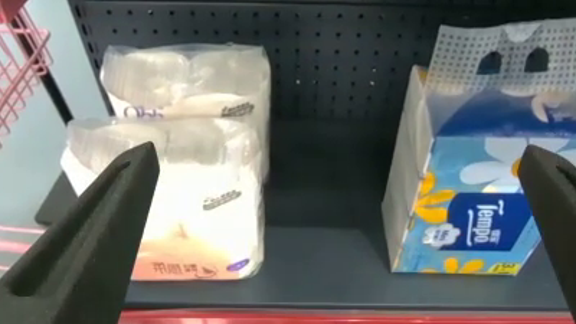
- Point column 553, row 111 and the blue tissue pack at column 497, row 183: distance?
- Best guess: 70 millimeters.
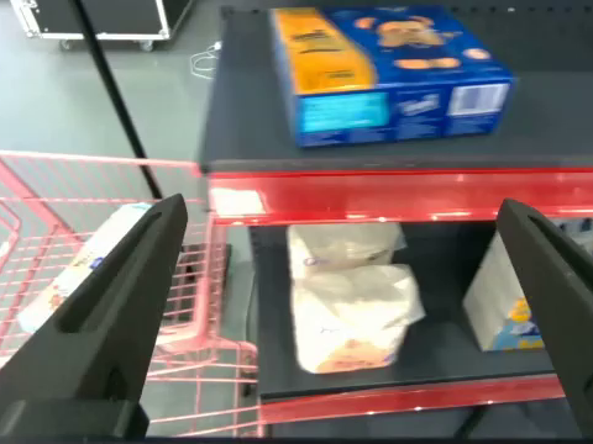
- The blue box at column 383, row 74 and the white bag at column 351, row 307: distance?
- Best guess: 308 millimeters.
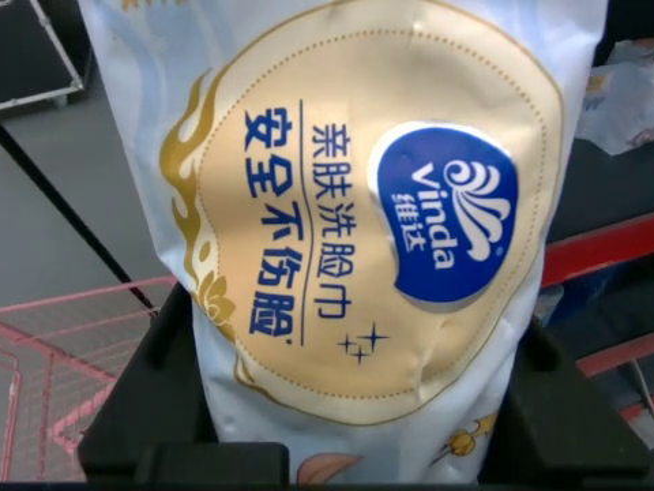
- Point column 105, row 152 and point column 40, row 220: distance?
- Best guess: 438 millimeters.
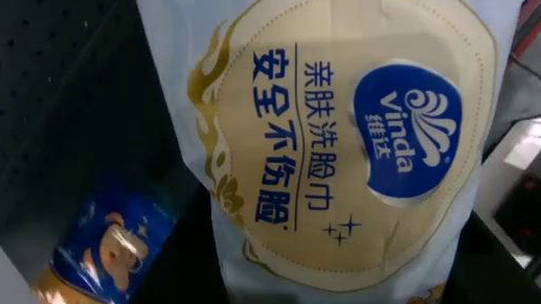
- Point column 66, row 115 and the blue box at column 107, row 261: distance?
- Best guess: 198 millimeters.
